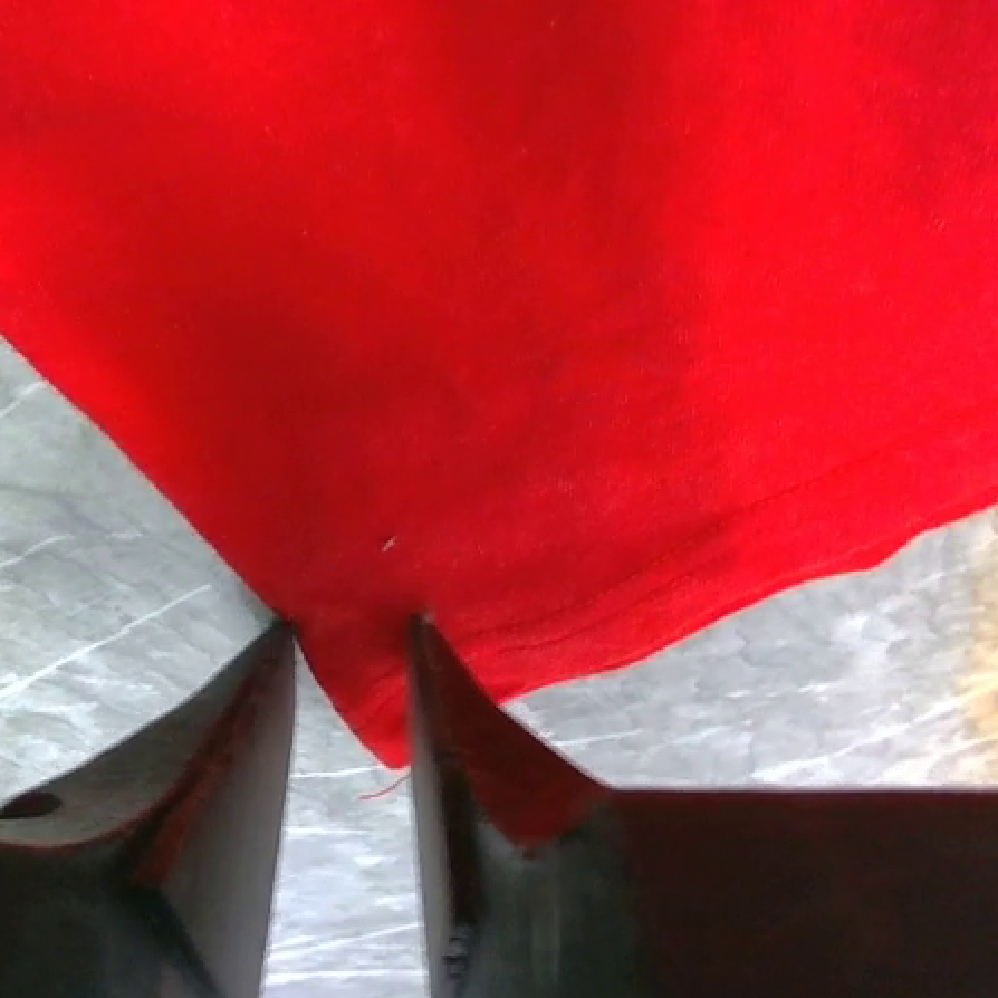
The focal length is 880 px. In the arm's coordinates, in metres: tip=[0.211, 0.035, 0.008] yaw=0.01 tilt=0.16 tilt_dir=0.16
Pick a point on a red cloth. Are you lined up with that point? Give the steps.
Red cloth: at (563, 324)
Going straight down, the gripper lands at: (348, 640)
Error right in the picture ≈ 0.029 m
Error up in the picture ≈ 0.061 m
Picture right, in the arm's axes = (cos(yaw), sin(yaw)) = (cos(0.01), sin(0.01)) = (1.000, 0.010)
Picture up, in the arm's axes = (-sin(yaw), cos(yaw)) = (-0.010, 1.000)
Move = error right × picture right + error up × picture up = 0.029 × (1.000, 0.010) + 0.061 × (-0.010, 1.000) = (0.028, 0.061) m
New position = tip + move = (0.211, 0.035) + (0.028, 0.061) = (0.239, 0.096) m
Length of the move = √(0.028² + 0.061²) = 0.067 m
Lined up (within 0.02 m)? 0.067 ≥ 0.02, so no
